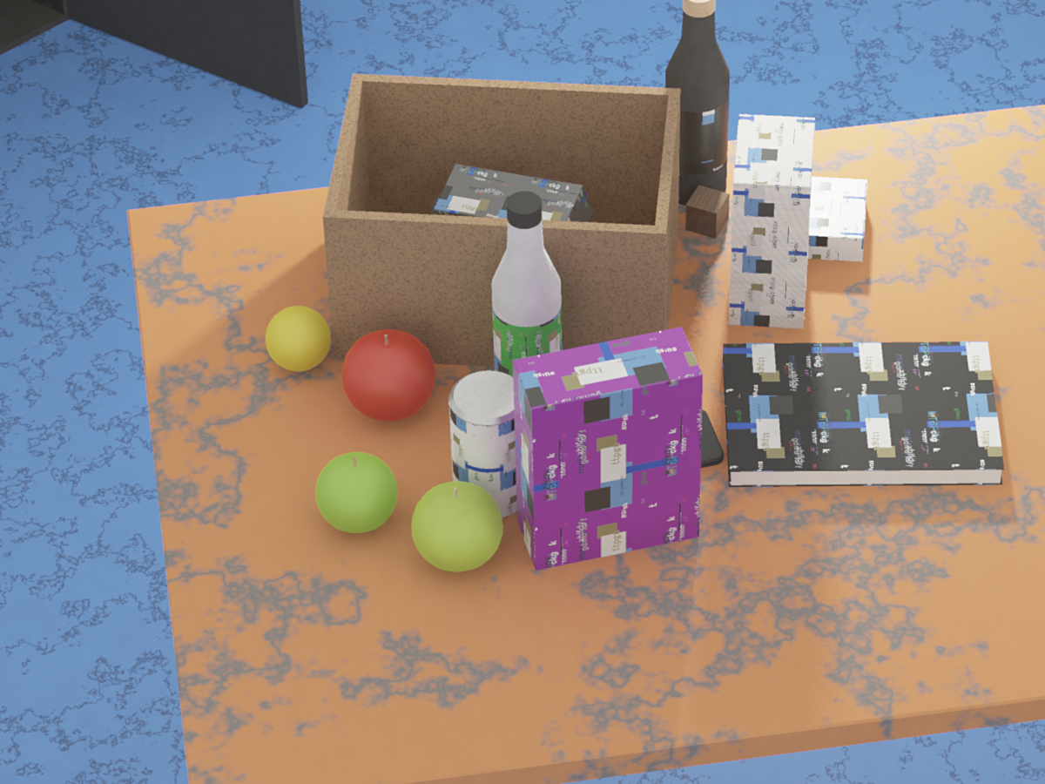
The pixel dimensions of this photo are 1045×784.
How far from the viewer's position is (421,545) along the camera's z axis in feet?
9.399

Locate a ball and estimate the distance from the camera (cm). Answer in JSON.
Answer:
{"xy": [298, 338], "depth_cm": 303.7}

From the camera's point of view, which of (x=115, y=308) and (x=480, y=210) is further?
(x=115, y=308)

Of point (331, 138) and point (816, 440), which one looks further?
point (331, 138)

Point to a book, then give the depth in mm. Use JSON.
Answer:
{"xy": [860, 415], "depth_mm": 2995}

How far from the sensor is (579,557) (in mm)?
2897

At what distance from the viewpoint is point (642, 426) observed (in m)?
2.808

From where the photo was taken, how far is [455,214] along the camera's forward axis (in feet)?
10.073

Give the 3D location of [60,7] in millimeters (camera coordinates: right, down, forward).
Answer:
(-606, -504, 4463)

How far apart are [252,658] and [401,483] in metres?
0.234

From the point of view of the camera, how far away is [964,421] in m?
2.987

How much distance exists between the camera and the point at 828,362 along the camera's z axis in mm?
3044

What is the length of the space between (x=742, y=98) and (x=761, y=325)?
4.152 feet

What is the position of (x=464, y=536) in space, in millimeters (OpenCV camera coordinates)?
(-48, 121, 2848)

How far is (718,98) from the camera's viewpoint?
10.327 feet

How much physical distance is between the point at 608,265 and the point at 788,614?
0.355m

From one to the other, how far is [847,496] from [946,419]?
11.8 cm

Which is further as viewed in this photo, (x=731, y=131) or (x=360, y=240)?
(x=731, y=131)

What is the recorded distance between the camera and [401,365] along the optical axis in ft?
9.774
